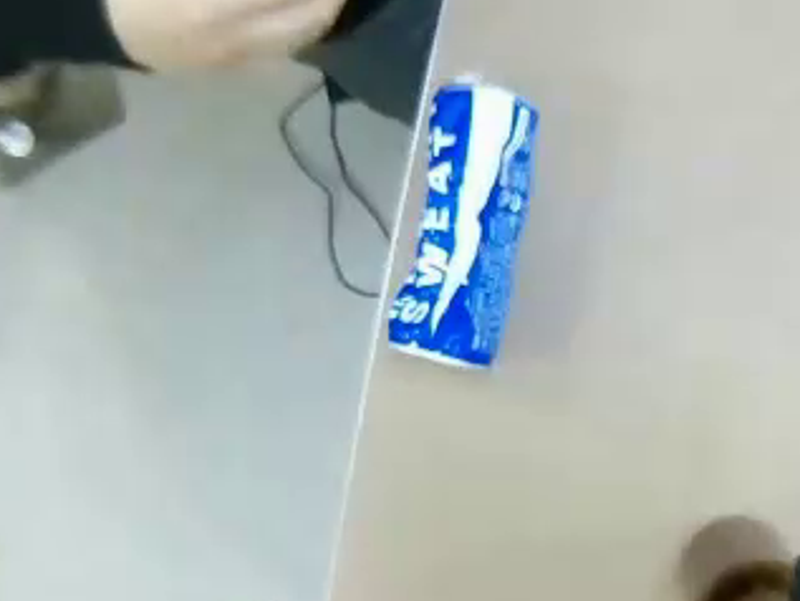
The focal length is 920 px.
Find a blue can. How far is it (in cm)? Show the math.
Location: (447, 319)
Edge pixels: (439, 359), (495, 87)
Span in the image = sqrt((495 - 439)^2 + (359 - 87)^2) = 278 px
Real span: about 12.5 cm
Depth = focal length * real span / span in the image = 920 * 12.5 / 278 = 41.4 cm
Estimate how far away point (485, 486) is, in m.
0.45
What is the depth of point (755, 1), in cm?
42.3
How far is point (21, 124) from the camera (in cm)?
146.8
